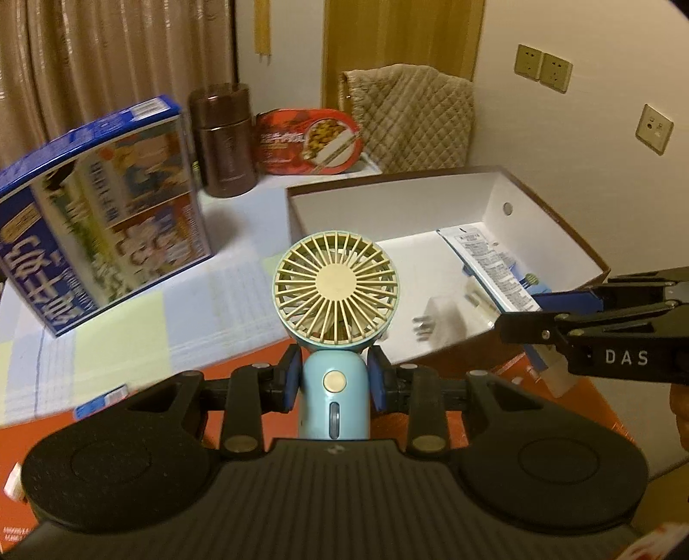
depth to the pale-blue handheld fan at <336, 387> (centimeters) ... 12
depth to the spot at pixel <429, 32> (centimeters) ... 61
depth to the spot at pixel <156, 391> (centimeters) ... 8
depth to the spot at pixel <305, 60> (centimeters) ... 64
depth to the spot at pixel <321, 261> (centimeters) ... 15
